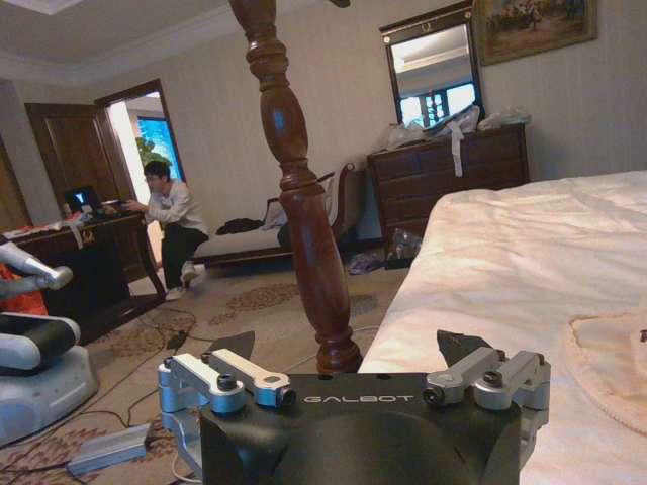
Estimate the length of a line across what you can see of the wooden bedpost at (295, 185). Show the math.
Actual span ≈ 7.3 cm
Edges: (280, 189), (317, 180)
Apparent span = √((317 - 280)² + (189 - 180)²) = 38 px
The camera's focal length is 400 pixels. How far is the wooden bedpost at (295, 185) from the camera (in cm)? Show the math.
Depth = focal length × actual span / apparent span = 400 × 7.3 / 38 = 76.8 cm
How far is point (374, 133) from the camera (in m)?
3.64
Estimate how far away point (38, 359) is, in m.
1.67
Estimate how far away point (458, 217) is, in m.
1.28
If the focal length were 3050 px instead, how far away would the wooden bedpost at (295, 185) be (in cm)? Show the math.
Depth = focal length × actual span / apparent span = 3050 × 7.3 / 38 = 585.9 cm
